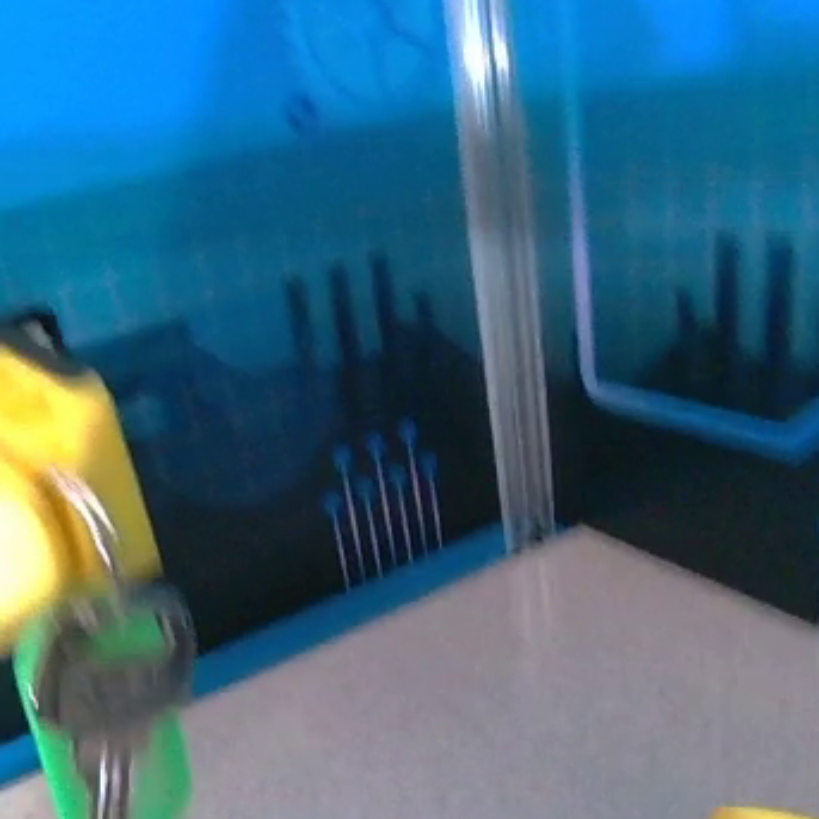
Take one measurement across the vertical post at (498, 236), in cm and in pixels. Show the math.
Real span ≈ 5.8 cm
Edge pixels: (468, 240), (532, 233)
Apparent span = √((532 − 468)² + (240 − 233)²) = 64 px
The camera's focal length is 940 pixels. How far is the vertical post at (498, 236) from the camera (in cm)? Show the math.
Depth = focal length × real span / apparent span = 940 × 5.8 / 64 = 85.2 cm
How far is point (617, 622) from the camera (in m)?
0.769
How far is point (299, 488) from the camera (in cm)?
85.3
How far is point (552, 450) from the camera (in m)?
0.933
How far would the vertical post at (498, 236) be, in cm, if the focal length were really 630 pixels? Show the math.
Depth = focal length × real span / apparent span = 630 × 5.8 / 64 = 57.1 cm
